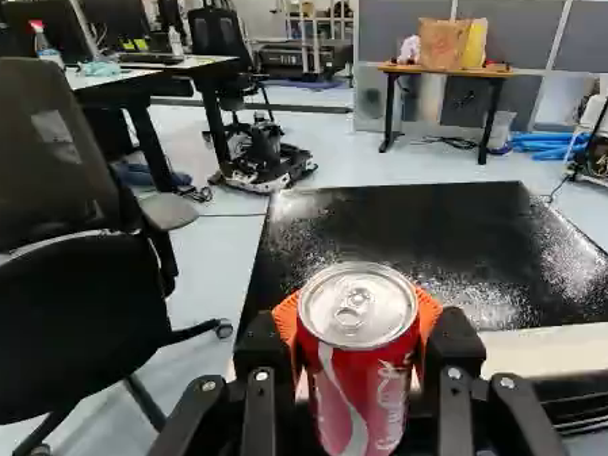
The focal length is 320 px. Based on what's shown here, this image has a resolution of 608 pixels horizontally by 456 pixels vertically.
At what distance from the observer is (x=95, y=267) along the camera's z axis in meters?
0.965

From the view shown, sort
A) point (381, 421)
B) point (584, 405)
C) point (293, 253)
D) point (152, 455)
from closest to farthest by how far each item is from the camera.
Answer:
1. point (152, 455)
2. point (381, 421)
3. point (584, 405)
4. point (293, 253)

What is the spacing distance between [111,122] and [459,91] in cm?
296.0

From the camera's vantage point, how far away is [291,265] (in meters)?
0.400

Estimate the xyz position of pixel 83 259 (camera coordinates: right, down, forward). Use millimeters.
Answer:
(-597, 89, 992)

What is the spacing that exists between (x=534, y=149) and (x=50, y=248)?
3333 millimetres

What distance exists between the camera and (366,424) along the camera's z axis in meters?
0.145

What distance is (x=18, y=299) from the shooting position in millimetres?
882

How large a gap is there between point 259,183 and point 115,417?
148.0cm

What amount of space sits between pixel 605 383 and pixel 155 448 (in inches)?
13.24

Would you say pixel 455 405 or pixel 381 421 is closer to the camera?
pixel 455 405

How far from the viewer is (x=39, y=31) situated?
1817 millimetres

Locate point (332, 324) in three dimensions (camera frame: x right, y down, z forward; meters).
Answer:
(0.012, 0.039, 0.128)

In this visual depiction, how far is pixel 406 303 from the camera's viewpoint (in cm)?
13.6

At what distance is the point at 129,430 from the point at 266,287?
1021 millimetres

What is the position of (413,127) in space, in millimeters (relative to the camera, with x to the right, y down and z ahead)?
(1107, -1011, 3188)

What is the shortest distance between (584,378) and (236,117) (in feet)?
11.239

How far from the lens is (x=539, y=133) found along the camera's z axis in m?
2.719

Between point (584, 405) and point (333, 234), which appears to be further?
point (333, 234)

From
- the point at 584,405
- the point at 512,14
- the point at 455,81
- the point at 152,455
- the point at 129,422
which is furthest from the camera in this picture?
the point at 455,81

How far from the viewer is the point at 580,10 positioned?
87.17 inches

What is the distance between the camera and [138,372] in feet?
3.990

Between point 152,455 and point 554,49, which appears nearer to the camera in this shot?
point 152,455
